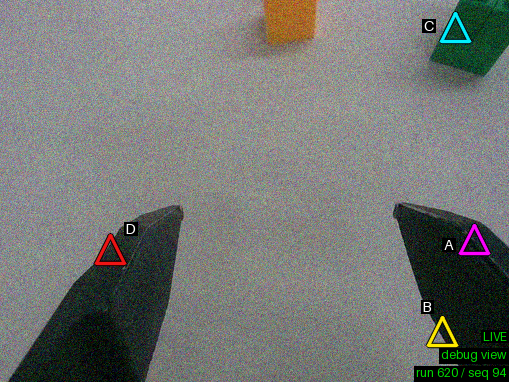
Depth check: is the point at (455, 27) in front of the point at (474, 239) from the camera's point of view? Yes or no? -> No
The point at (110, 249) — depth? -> 2.6 inches
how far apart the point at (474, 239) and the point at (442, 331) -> 1.0 inches
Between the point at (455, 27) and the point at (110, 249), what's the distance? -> 8.6 inches
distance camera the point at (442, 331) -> 3.0 inches
